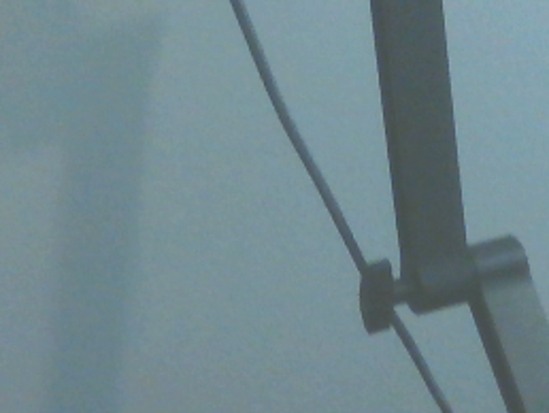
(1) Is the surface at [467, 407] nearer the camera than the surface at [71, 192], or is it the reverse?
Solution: The surface at [71, 192] is closer to the camera.
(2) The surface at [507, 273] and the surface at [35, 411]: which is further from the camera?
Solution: The more distant is the surface at [35, 411].
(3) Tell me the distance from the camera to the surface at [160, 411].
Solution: It's roughly 76.1 centimetres from the lens.
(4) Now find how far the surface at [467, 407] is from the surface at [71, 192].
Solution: Roughly 31.9 centimetres.
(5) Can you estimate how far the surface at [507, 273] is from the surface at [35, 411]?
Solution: About 29.9 centimetres.
